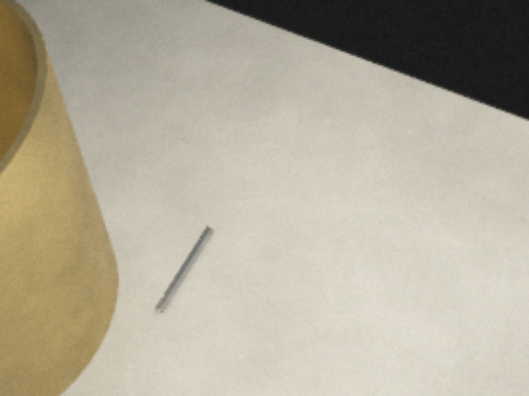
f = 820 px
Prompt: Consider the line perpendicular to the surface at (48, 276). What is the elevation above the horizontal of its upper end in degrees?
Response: 6

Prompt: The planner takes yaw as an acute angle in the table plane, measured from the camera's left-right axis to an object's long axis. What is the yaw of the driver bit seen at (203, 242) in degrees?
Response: 63

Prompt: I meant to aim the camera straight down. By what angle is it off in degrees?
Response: 40

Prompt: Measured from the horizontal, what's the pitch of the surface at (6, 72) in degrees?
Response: 85

